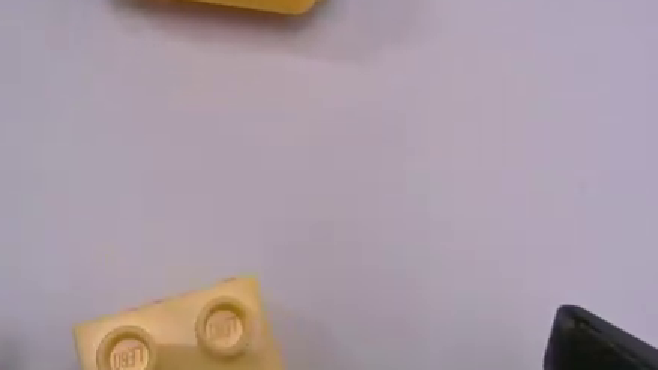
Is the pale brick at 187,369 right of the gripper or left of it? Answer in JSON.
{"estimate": "left"}
